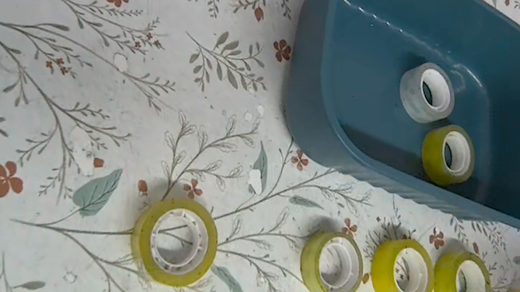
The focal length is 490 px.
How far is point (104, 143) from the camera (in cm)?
30.2
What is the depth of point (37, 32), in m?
0.294
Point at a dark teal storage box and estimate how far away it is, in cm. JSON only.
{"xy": [389, 16], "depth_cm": 43.3}
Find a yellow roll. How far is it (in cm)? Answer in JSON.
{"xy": [169, 215], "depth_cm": 30.0}
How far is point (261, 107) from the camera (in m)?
0.365
